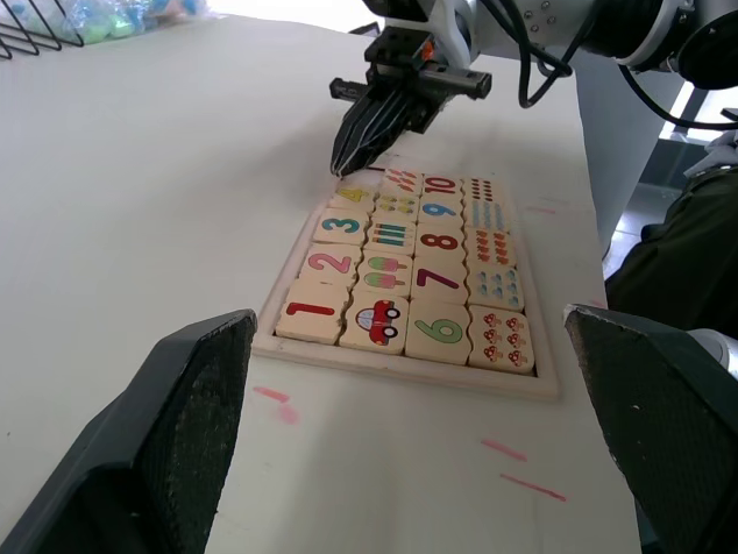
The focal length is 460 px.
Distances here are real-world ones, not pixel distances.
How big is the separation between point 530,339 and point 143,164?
10.76 inches

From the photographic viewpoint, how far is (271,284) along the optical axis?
0.225 m

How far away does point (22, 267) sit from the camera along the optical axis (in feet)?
0.715

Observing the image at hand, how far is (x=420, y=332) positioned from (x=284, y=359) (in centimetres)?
6.0

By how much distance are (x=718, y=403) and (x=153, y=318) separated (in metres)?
0.198

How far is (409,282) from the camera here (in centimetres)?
23.1

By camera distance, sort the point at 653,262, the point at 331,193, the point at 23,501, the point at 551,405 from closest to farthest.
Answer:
the point at 23,501 → the point at 551,405 → the point at 331,193 → the point at 653,262

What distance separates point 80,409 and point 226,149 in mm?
233

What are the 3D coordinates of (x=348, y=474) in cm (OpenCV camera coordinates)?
(-0.7, 6.6, 15.3)

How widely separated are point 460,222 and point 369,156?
0.080 metres

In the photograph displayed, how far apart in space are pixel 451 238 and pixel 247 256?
11.6 cm

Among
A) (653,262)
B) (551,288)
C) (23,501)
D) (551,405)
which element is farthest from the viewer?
(653,262)

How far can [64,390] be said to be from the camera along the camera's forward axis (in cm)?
16.7

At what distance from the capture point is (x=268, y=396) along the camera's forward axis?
6.87 inches

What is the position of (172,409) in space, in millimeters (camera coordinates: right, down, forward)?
(-27, 18, 62)

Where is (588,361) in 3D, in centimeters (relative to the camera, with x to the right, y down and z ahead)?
(4.4, 1.7, 9.2)

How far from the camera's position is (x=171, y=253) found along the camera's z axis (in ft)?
0.783

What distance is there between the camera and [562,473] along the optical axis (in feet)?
0.527

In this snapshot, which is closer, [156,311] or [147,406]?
[147,406]

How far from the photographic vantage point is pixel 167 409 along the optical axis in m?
0.061

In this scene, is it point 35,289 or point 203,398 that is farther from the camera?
point 35,289

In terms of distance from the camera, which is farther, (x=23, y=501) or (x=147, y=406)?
(x=23, y=501)

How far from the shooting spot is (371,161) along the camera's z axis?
0.321 meters
